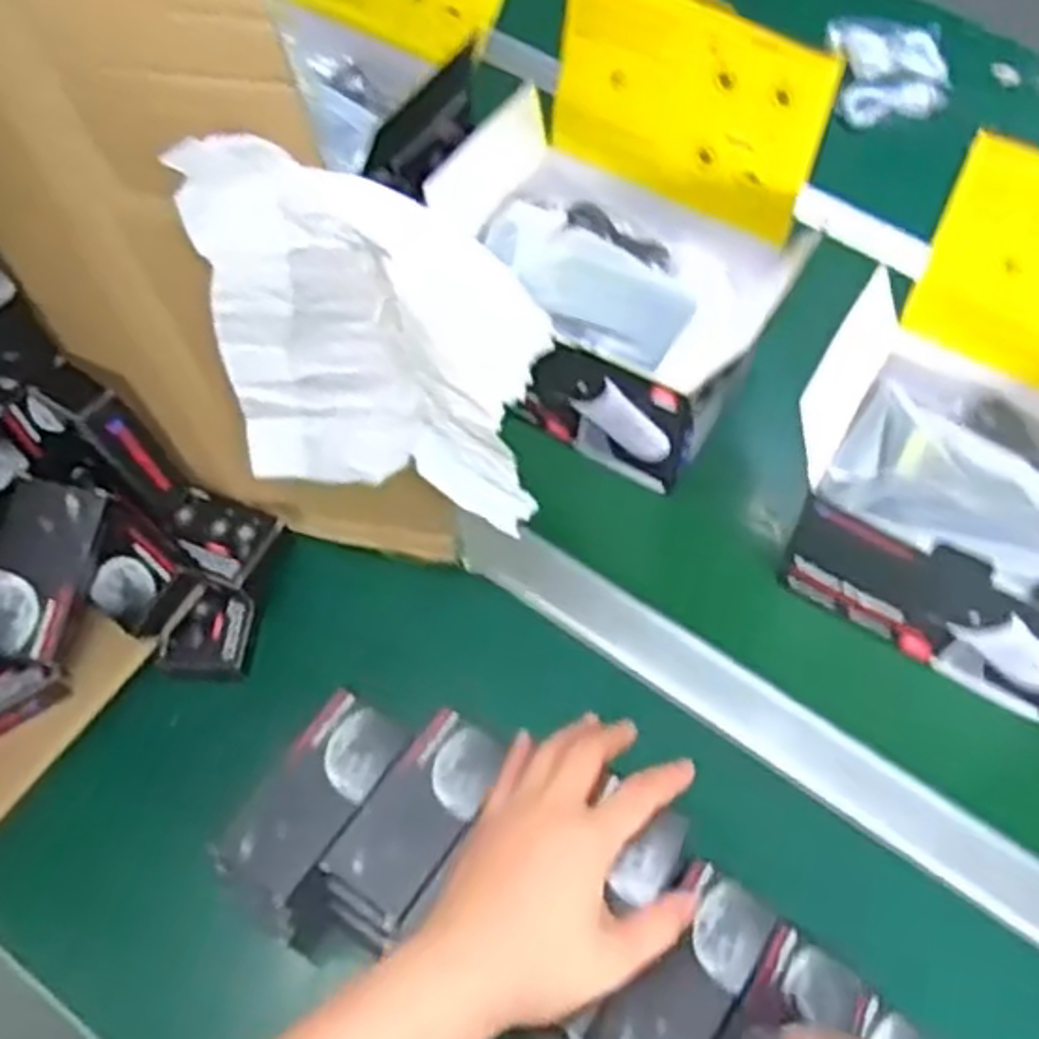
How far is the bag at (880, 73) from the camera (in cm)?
110.0
